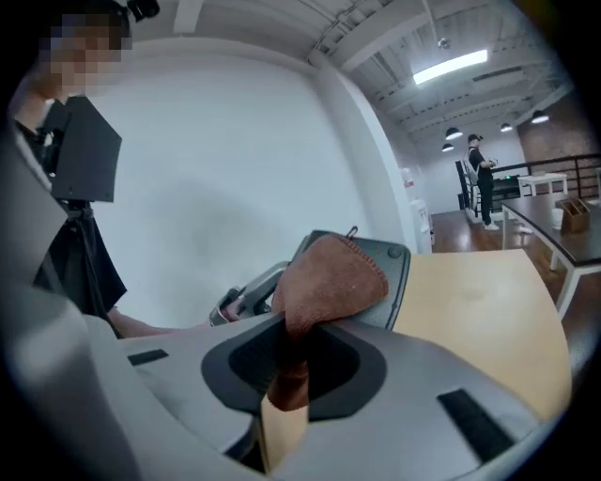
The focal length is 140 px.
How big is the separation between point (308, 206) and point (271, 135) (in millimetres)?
476

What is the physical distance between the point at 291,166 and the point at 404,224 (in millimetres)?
1102

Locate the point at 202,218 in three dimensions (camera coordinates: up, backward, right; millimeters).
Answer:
(83, -504, -399)

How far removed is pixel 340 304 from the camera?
8.9 centimetres

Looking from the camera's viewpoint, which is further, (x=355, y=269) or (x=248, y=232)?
(x=248, y=232)

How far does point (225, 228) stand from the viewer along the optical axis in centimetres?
55.6

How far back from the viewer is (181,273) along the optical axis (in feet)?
1.457

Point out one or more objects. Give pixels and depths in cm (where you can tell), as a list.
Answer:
- cloth [328,281]: 9.5 cm
- calculator [392,267]

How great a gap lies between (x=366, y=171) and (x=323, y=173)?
49.4 cm

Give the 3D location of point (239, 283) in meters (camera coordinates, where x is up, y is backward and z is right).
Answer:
(-0.192, -0.567, -0.262)

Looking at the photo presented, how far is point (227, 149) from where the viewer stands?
1.864 ft

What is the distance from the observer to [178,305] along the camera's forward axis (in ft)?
1.382

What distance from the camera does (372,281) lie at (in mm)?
94

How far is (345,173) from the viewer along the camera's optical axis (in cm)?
107.0

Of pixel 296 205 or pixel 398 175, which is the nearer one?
pixel 296 205

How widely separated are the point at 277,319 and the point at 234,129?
2.840 ft

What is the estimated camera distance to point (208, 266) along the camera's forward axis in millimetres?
506
